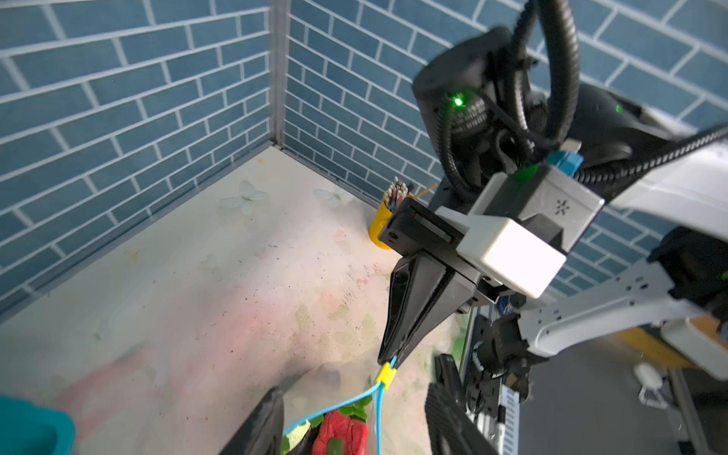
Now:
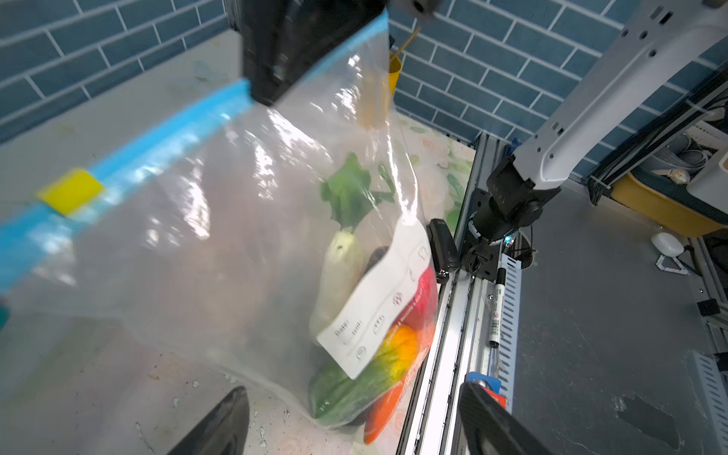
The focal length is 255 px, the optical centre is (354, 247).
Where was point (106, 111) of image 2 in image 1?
[166, 234]
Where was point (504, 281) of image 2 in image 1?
[504, 419]
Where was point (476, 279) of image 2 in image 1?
[479, 415]
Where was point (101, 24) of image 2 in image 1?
[173, 162]
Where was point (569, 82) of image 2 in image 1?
hidden
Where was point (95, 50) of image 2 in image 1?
[164, 181]
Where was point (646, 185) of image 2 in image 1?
hidden
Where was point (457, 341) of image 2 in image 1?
out of view
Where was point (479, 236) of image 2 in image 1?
[482, 369]
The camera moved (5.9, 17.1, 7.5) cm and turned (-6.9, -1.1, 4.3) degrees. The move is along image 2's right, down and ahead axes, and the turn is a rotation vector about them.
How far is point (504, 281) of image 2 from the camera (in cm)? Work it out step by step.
In image 1: (504, 419)
Lens distortion: small, but non-square pixels can throw off triangulation
Estimated depth ≈ 43.7 cm
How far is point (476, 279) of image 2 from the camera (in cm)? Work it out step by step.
In image 1: (479, 415)
Lens distortion: small, but non-square pixels can throw off triangulation
Estimated depth ≈ 44.7 cm
